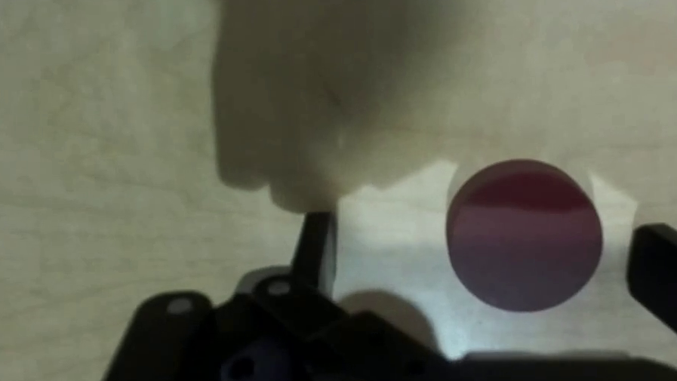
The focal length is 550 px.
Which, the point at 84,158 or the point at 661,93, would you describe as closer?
the point at 661,93

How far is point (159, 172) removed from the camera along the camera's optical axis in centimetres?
16.1

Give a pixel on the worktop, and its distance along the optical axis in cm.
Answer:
(46,98), 16.0 cm

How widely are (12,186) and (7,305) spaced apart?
0.130 ft

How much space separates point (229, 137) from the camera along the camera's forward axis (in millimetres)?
156

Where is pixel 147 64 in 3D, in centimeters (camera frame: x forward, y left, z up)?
(15.3, 5.1, 3.4)

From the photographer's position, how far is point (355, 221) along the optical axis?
0.157 m

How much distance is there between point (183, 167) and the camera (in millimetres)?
160

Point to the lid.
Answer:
(526, 237)

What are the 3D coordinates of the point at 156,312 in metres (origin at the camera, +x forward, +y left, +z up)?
(0.108, 0.034, -0.023)

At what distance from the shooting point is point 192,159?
0.522ft

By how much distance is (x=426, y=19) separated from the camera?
0.458 feet

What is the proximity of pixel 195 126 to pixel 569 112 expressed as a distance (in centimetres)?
10.1

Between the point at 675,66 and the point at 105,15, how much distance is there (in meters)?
0.149

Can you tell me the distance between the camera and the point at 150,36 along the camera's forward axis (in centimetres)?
15.1

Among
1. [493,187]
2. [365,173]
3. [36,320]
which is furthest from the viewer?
[36,320]

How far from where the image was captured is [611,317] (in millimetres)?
154

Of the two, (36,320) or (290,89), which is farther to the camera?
(36,320)

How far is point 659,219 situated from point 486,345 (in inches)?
2.38
